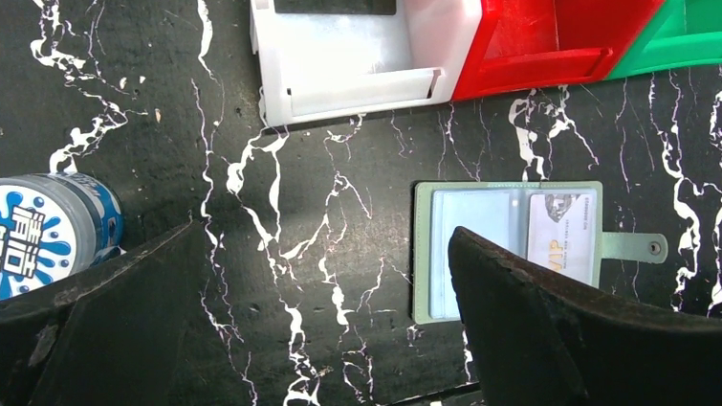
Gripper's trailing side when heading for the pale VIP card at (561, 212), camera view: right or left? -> left
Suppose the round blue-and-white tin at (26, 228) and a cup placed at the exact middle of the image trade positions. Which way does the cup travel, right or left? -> left
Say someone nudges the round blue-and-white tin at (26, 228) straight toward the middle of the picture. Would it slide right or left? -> right
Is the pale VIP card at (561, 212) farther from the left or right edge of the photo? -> left
